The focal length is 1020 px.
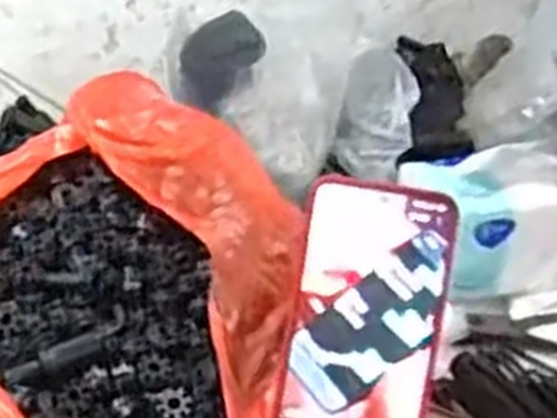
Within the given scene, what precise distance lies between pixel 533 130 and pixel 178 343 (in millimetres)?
398

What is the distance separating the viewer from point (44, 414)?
562mm

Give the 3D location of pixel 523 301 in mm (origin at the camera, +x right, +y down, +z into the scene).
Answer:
(176, 69, 817)

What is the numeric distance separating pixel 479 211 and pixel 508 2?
0.269 metres

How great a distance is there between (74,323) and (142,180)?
0.308 feet

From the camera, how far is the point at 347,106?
84.2 centimetres

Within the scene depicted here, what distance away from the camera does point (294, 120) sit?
81.5 cm

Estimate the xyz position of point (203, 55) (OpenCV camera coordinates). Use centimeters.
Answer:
(-5.7, -11.5, 76.6)

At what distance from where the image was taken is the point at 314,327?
56.8 cm

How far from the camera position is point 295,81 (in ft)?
2.655

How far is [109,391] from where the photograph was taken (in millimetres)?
578

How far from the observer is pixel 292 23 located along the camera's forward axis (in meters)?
0.898

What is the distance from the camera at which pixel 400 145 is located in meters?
0.838

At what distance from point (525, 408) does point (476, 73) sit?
0.331 metres

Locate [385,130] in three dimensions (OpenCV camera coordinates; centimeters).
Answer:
(8.0, -6.2, 84.0)

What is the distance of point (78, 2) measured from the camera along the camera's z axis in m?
0.819
